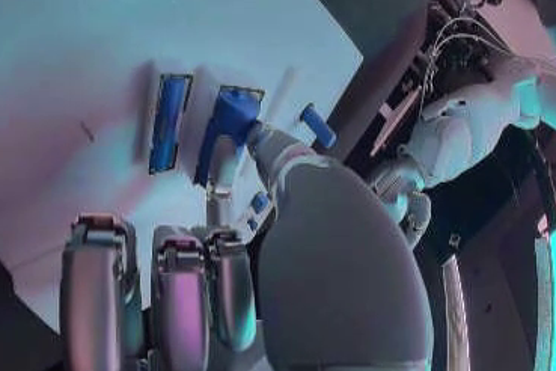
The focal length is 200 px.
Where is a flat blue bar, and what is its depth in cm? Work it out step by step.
Position in the image: (171, 122)
Opposite edges: (159, 171), (176, 74)
Size in the image = sqrt((176 - 159)**2 + (171 - 74)**2) = 98 px
Actual size ~ 5.0 cm
Depth = focal length * actual size / size in the image = 200 * 5.0 / 98 = 10.2 cm
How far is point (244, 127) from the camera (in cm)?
11.8
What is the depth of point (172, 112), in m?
0.10
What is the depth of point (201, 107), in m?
0.11
